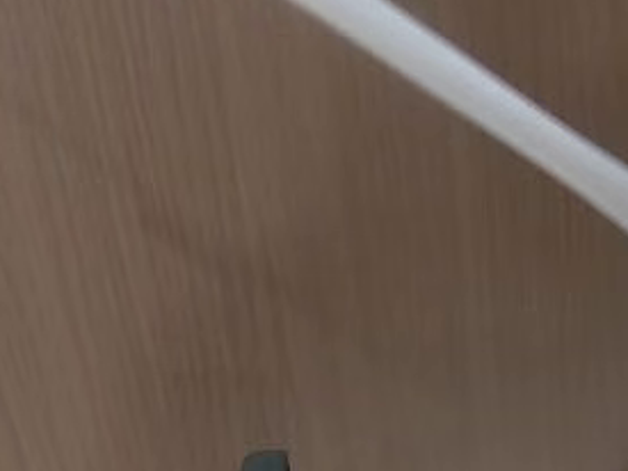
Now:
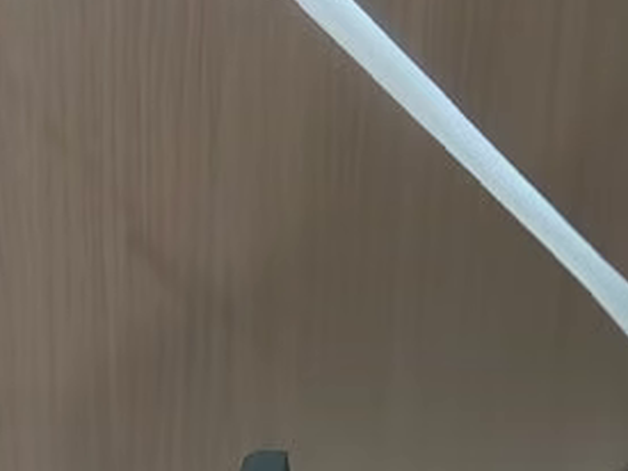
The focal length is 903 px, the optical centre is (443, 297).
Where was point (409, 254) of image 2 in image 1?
[472, 190]
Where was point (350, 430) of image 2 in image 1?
[434, 391]
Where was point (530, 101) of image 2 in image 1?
out of view
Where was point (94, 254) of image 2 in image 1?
[105, 240]
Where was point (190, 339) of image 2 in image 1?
[232, 317]
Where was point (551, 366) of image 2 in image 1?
out of view
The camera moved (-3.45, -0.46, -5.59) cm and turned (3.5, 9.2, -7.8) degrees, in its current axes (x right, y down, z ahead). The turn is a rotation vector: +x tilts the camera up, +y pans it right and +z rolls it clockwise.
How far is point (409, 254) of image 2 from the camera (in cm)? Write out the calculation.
In image 1: (472, 190)
Lens distortion: small
With the camera's turn undone = (472, 190) rotated by (-3.5, -9.2, 7.8) degrees = (338, 240)
Disparity in x = 338 - 409 = -71 px
Pixels from centre = 338 - 443 = -105 px
Depth = (focal length * move right - pixels from centre * move ahead) / disparity = (903 * (-3.45) - (-105) * (-5.59)) / (-71) = (-3115.35 - 586.95) / (-71) = -3702.3 / (-71) = 52.1 cm
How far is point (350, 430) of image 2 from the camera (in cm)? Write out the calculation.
In image 1: (434, 391)
Lens distortion: small
With the camera's turn undone = (434, 391) rotated by (-3.5, -9.2, 7.8) degrees = (270, 437)
Disparity in x = 270 - 350 = -80 px
Pixels from centre = 270 - 443 = -173 px
Depth = (focal length * move right - pixels from centre * move ahead) / disparity = (903 * (-3.45) - (-173) * (-5.59)) / (-80) = (-3115.35 - 967.07) / (-80) = -4082.42 / (-80) = 51.0 cm
